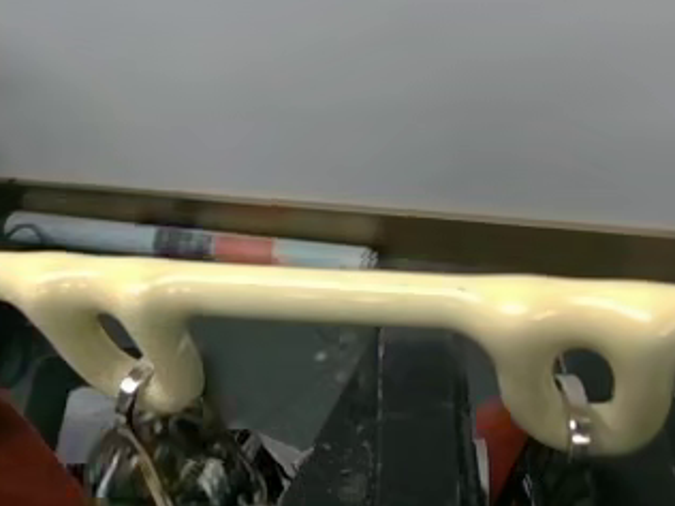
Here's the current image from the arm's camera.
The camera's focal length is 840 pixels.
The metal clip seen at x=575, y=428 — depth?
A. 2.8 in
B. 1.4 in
A

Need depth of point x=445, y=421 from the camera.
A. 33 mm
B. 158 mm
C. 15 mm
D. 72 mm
D

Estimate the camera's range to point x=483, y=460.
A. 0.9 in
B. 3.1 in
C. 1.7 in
B

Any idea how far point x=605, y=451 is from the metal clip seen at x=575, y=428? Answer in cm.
0.3 cm

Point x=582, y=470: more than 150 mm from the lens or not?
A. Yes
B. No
B

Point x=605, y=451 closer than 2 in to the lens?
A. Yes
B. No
B

